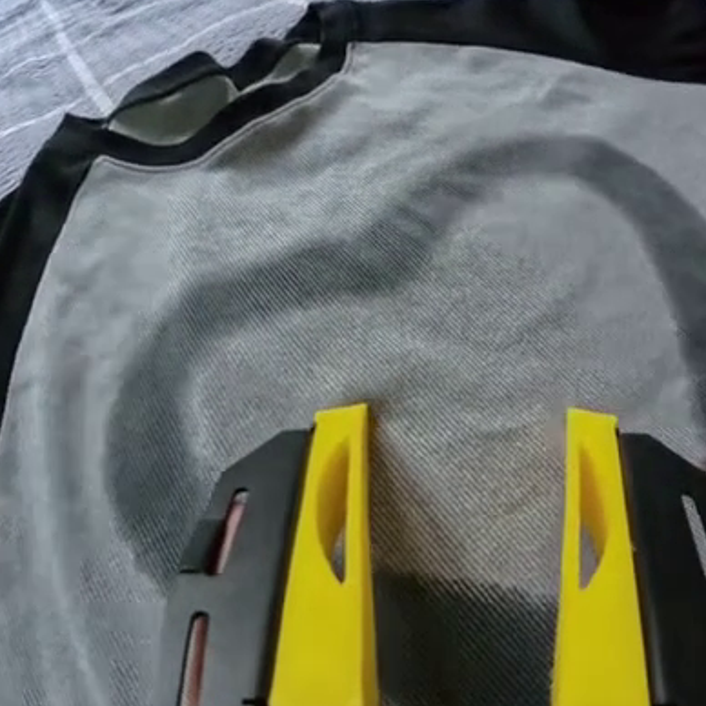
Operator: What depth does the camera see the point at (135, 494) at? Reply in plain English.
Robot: The range from the camera to the point at (135, 494) is 0.191 m.
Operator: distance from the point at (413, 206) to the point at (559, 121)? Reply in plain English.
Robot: A string stretched from the point at (413, 206) to the point at (559, 121) would measure 0.116 m.
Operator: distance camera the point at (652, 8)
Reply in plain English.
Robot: The estimated depth of the point at (652, 8) from the camera is 0.327 m.
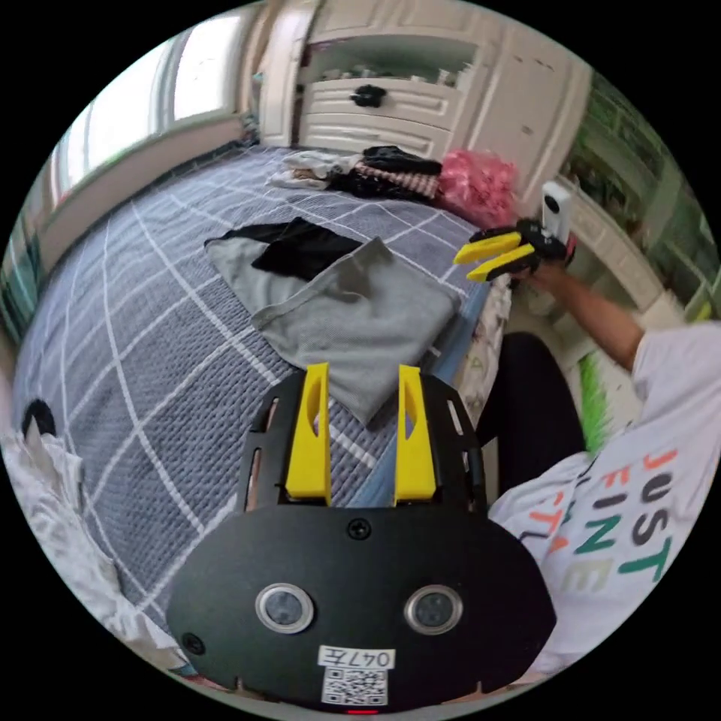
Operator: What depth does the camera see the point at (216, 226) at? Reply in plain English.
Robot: The range from the camera to the point at (216, 226) is 0.418 m.
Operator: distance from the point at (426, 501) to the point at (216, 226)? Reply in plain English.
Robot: A string stretched from the point at (426, 501) to the point at (216, 226) would measure 0.705 m.
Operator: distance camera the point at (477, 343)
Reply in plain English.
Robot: The estimated depth of the point at (477, 343) from the camera is 0.345 m.
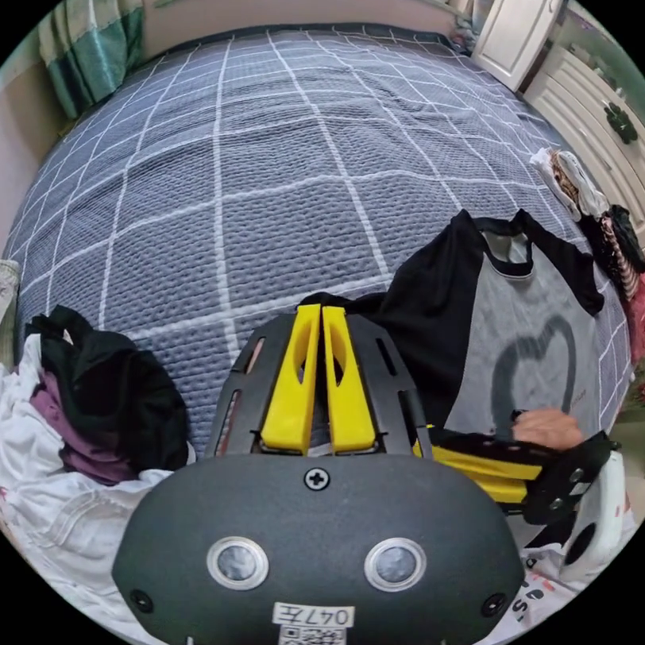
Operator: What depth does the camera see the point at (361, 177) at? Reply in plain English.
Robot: The range from the camera to the point at (361, 177) is 0.295 m.
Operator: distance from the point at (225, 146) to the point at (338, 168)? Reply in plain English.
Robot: A string stretched from the point at (225, 146) to the point at (338, 168) would measure 0.202 m.
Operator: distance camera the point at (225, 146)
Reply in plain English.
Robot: The estimated depth of the point at (225, 146) from the camera is 0.286 m.
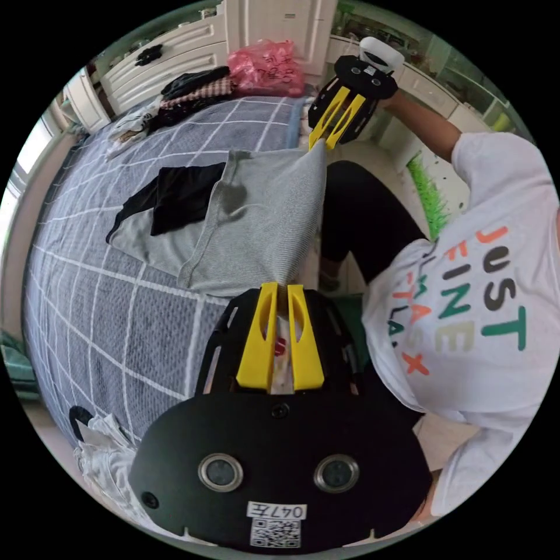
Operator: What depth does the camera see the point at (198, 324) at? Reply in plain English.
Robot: The range from the camera to the point at (198, 324) is 0.246 m.
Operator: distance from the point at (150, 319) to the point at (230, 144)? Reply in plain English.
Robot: A string stretched from the point at (150, 319) to the point at (230, 144) would measure 0.476 m.
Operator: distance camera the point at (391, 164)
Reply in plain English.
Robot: The estimated depth of the point at (391, 164) from the camera is 1.056 m.
